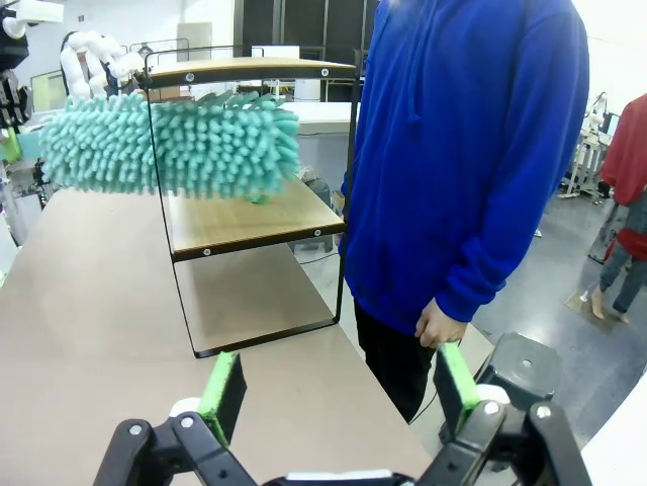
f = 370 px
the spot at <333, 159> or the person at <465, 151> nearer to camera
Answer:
the person at <465, 151>
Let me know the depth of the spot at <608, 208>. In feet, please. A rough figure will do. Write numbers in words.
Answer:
eleven feet
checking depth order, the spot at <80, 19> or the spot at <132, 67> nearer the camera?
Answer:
the spot at <132, 67>
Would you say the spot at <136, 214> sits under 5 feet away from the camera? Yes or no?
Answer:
yes
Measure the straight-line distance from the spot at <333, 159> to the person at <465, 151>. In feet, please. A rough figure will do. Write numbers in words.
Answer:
ten feet
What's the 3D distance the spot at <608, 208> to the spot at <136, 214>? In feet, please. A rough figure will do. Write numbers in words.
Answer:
sixteen feet
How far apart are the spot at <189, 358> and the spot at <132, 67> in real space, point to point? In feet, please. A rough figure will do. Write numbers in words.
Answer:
eight feet
